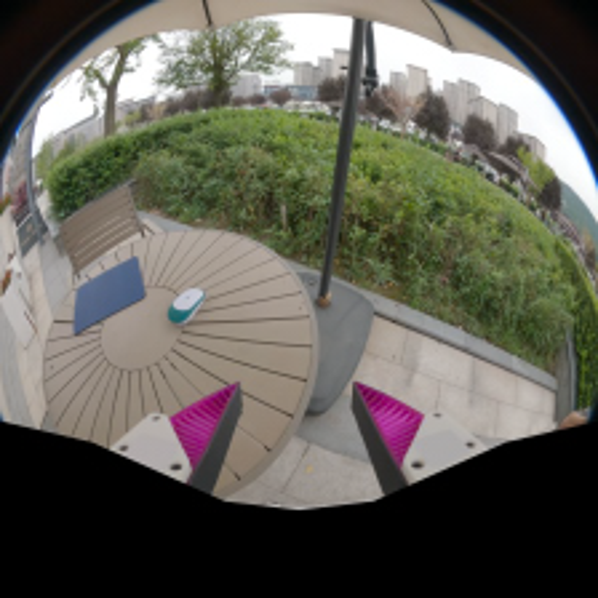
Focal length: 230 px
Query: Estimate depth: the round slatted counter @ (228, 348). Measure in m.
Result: around 0.423 m
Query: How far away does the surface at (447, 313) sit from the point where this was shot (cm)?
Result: around 144.8 cm
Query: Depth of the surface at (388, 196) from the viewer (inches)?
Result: around 52.1 in
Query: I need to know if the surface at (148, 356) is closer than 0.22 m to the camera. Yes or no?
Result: no
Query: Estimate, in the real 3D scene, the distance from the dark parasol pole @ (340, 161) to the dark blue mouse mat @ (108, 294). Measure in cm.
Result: around 84.9 cm
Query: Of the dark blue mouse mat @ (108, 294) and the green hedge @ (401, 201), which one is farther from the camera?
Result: the green hedge
